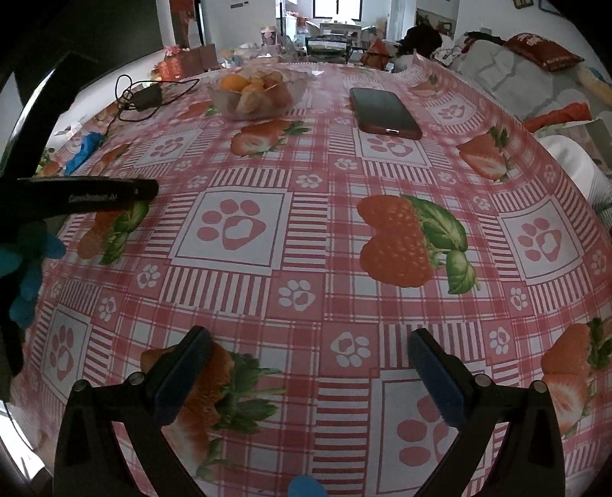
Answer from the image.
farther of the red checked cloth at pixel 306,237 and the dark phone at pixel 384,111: the dark phone
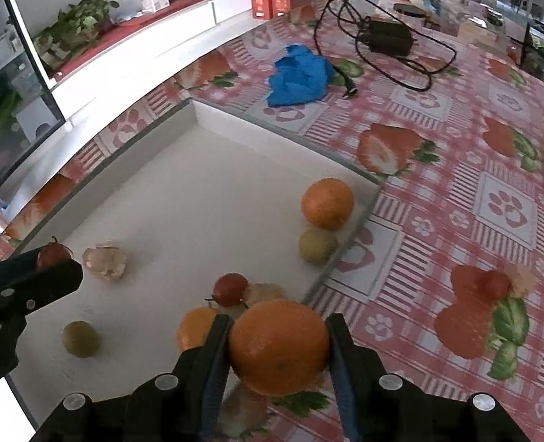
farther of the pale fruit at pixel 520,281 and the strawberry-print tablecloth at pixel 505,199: the strawberry-print tablecloth
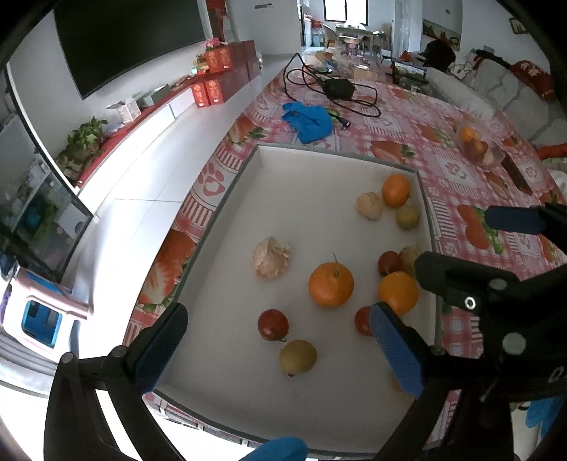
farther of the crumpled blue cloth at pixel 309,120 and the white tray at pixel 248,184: the crumpled blue cloth
